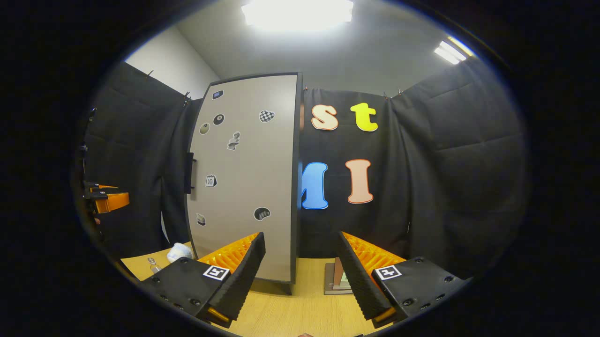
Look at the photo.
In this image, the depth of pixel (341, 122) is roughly 100.6 centimeters.
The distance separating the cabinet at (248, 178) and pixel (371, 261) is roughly 33.3 centimeters.
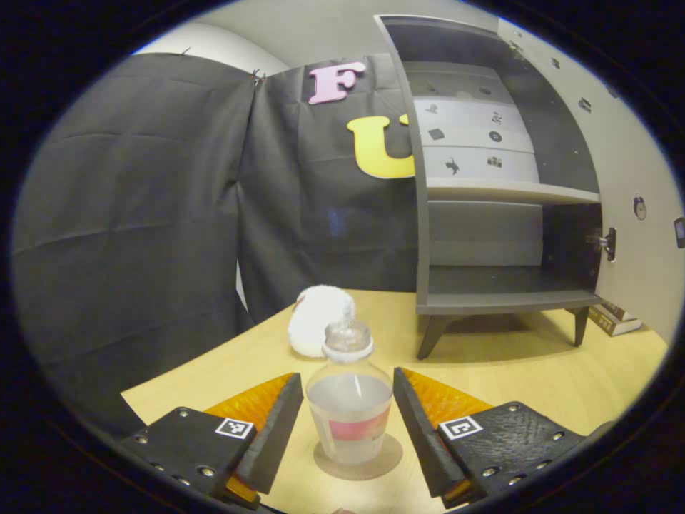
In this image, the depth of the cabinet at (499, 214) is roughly 52.0 centimeters.
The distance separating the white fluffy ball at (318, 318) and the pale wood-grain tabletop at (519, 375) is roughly 41.9 centimeters.
